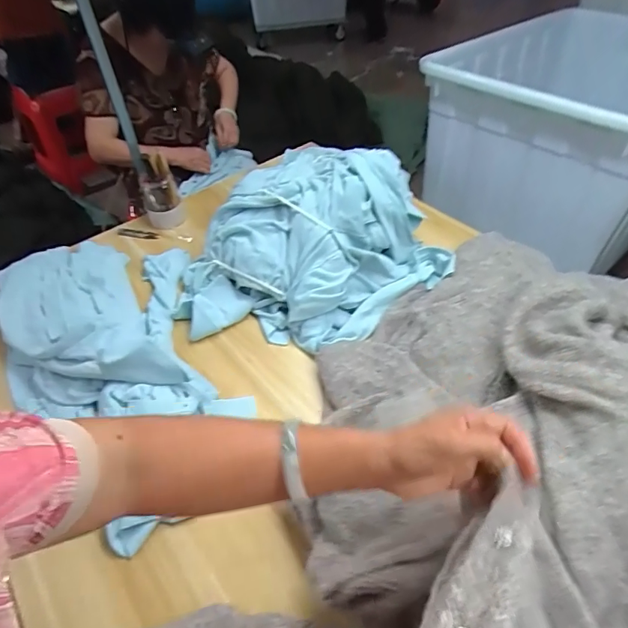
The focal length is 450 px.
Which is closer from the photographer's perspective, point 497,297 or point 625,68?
point 497,297

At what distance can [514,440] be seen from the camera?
1.190ft

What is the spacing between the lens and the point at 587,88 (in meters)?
1.66

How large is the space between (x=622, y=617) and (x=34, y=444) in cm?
57.9

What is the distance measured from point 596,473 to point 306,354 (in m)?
0.44

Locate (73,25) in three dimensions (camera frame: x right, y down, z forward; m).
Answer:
(-0.888, -1.065, 1.666)

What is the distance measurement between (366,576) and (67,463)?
31.1 cm

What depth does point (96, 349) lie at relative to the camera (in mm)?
687

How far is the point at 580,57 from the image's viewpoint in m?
1.59

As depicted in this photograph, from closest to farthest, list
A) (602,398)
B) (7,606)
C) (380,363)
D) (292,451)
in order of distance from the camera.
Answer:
1. (7,606)
2. (292,451)
3. (602,398)
4. (380,363)

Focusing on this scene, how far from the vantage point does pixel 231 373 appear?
0.80 metres

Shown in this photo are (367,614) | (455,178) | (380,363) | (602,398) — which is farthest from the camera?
(455,178)

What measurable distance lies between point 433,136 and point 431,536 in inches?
52.68

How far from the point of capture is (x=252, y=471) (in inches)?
14.23

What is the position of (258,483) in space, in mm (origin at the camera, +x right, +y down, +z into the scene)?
(-45, 137, 365)

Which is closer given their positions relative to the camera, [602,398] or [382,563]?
[382,563]

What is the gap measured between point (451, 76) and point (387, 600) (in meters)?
1.24

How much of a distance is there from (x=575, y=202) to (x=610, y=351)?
2.909ft

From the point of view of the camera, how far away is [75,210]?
79.72 inches

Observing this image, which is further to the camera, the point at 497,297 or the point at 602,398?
the point at 497,297

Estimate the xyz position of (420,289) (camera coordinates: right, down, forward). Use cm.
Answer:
(19.9, -4.5, 84.3)

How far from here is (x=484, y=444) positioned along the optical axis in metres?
0.34

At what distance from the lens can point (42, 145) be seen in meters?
2.23
